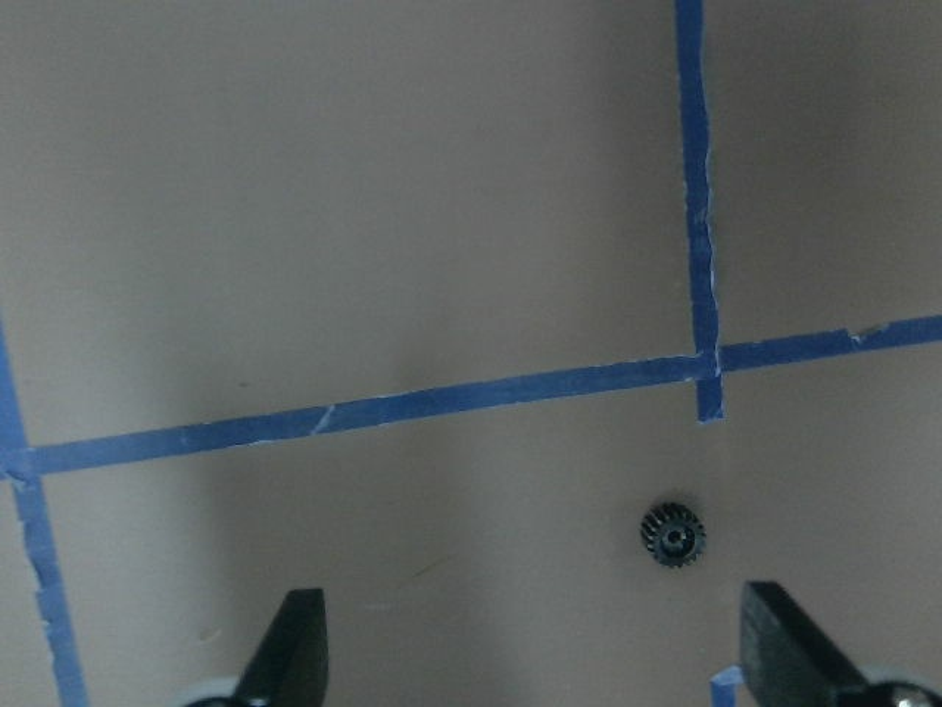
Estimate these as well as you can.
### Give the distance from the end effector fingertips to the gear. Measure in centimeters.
11.2 cm

